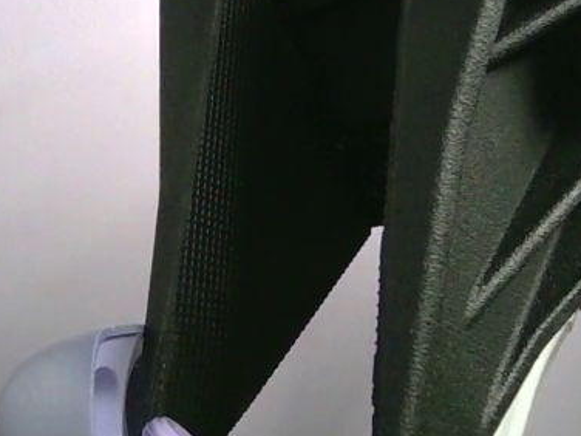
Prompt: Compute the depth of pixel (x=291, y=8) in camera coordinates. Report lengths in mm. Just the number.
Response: 122

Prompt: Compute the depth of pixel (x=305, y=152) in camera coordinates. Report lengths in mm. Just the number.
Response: 121

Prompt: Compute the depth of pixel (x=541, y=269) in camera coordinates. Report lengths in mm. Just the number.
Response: 100

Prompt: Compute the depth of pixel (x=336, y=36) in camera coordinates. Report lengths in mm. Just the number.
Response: 124

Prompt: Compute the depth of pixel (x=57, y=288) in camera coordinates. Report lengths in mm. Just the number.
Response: 711

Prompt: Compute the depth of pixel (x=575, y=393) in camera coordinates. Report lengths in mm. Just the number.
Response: 713

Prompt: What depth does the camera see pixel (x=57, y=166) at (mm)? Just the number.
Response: 699

